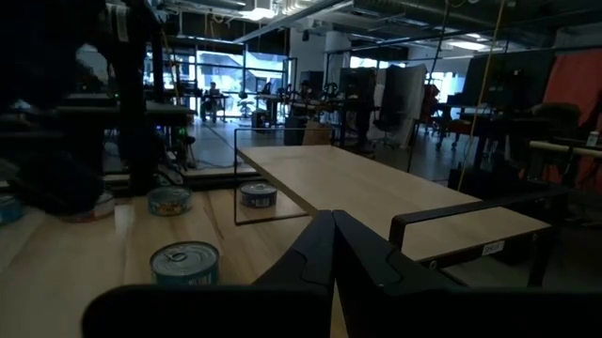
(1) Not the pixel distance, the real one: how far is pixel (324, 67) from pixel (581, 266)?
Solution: 3.37 meters.
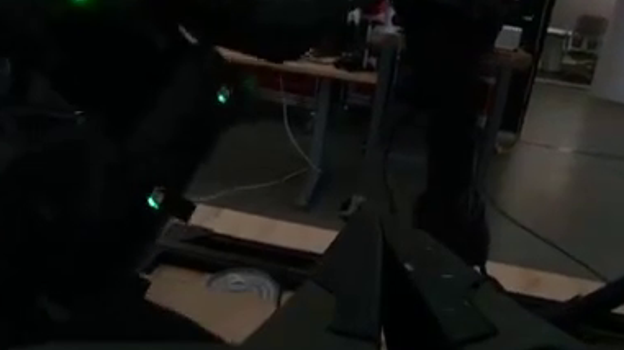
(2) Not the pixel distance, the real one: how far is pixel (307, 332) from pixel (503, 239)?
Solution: 3.00 meters.
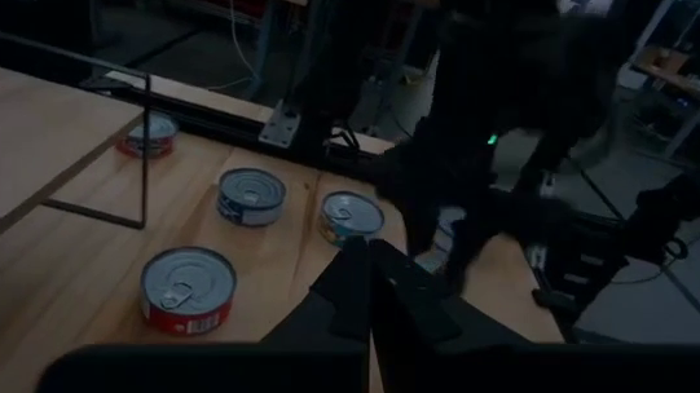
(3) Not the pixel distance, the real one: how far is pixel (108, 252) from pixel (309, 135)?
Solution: 0.34 meters.
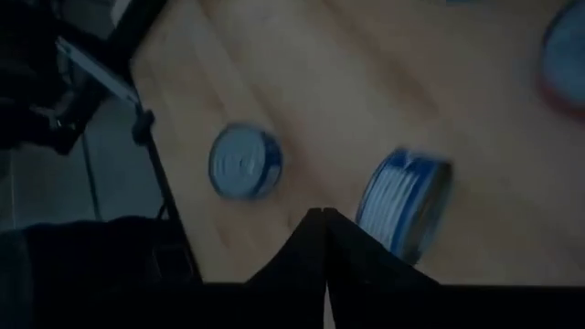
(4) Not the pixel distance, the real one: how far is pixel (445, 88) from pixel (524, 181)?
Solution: 0.09 meters.
